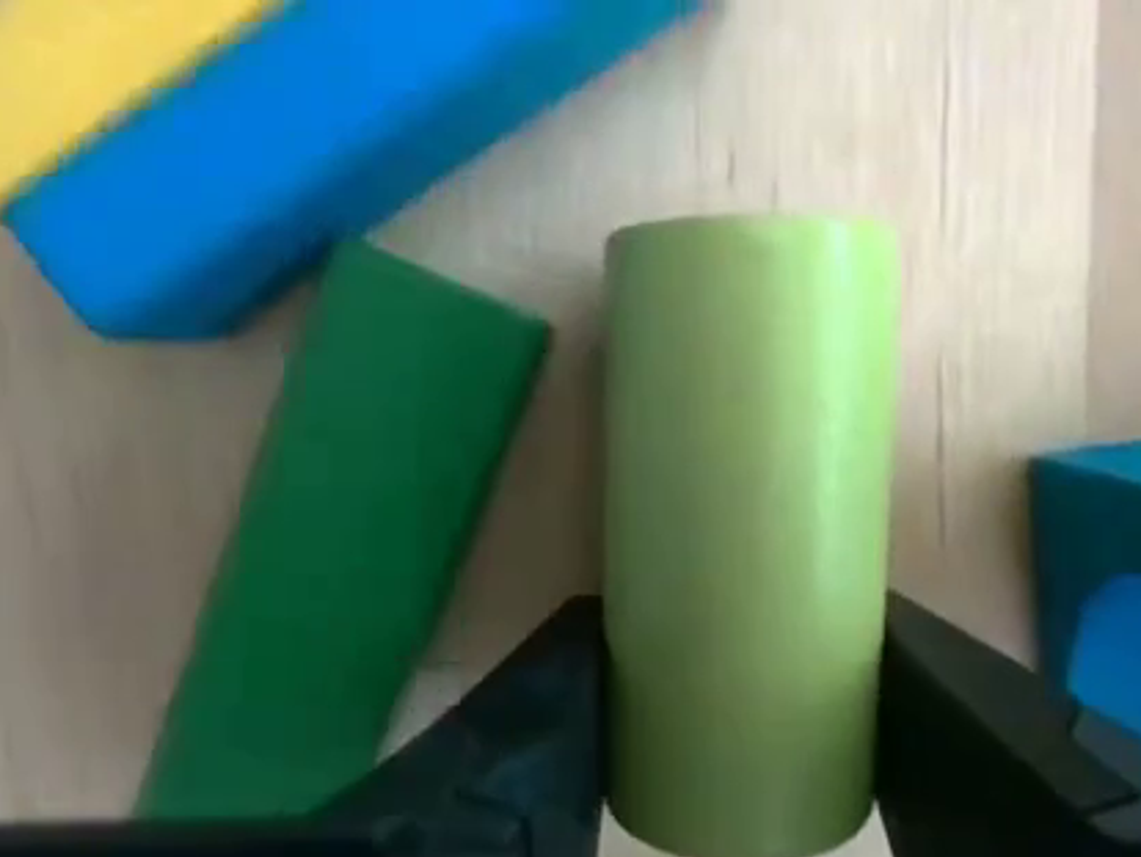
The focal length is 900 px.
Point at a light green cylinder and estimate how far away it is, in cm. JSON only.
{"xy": [756, 298], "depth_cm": 7.9}
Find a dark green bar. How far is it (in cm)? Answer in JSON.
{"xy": [412, 367], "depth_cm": 9.3}
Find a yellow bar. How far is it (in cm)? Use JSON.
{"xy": [39, 70], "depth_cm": 7.9}
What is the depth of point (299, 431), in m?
0.09
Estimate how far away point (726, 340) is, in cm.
8.0
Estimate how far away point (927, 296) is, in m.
0.11
